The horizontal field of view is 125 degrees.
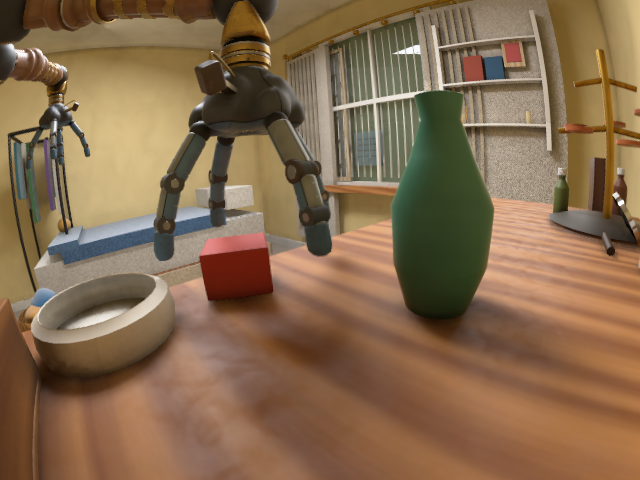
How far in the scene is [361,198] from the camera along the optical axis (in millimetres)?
2661

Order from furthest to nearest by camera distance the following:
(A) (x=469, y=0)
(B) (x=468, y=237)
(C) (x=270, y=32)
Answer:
(C) (x=270, y=32)
(A) (x=469, y=0)
(B) (x=468, y=237)

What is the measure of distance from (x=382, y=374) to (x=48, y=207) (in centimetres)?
336.8

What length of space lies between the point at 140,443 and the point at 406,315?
216 millimetres

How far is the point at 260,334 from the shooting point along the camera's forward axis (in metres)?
0.222

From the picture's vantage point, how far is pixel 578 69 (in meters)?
1.086

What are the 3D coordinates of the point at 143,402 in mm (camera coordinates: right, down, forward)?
(-110, 101, 140)

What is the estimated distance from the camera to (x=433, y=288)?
0.686 feet

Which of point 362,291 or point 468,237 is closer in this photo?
point 468,237

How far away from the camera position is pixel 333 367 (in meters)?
0.179

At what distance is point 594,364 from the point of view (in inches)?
4.97

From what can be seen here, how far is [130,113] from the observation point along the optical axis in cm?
249.6

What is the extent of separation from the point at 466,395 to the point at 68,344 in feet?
0.859

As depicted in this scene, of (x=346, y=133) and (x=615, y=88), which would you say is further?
(x=346, y=133)

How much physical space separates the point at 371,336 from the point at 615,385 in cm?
18.7

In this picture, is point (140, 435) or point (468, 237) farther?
point (468, 237)

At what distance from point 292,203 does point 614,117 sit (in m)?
3.210

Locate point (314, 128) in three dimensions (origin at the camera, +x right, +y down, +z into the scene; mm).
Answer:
(-53, -1069, 2680)

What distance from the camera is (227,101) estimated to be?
0.245 m

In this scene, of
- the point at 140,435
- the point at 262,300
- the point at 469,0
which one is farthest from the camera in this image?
the point at 469,0

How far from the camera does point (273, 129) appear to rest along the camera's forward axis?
25.7 centimetres

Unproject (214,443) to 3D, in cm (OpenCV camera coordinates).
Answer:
(-5.4, 10.4, 11.8)

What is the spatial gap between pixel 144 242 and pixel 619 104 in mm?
3315
